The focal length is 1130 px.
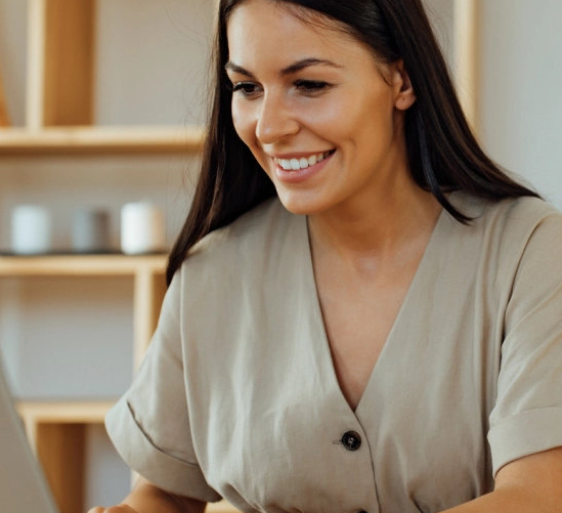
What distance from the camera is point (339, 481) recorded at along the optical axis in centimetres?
136

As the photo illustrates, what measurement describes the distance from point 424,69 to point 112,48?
5.10ft

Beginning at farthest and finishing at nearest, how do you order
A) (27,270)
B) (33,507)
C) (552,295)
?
(27,270) > (552,295) > (33,507)

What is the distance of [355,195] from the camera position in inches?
58.1

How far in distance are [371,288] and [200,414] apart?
271 mm

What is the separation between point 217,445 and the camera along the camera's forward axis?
142 cm

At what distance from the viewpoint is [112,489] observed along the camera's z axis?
2797 millimetres

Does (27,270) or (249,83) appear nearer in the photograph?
(249,83)

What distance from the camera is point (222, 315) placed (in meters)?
1.48

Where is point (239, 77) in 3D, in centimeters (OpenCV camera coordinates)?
(-5, -22, 140)

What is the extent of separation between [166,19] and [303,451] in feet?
5.55

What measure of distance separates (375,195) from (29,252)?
1.27 metres

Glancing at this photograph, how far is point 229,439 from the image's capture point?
1415mm

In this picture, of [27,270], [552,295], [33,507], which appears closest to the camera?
[33,507]

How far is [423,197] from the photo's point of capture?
4.91 ft

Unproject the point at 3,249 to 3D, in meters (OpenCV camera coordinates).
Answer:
(-0.68, -0.02, 2.81)

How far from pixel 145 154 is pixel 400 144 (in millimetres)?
1330

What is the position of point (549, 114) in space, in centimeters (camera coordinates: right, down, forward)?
(65, -34, 270)

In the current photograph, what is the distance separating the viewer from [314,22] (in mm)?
1349

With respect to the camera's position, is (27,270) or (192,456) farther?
(27,270)

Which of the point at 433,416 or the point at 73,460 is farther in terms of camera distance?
the point at 73,460

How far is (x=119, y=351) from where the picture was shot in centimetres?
282

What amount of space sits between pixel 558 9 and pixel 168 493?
1.72m
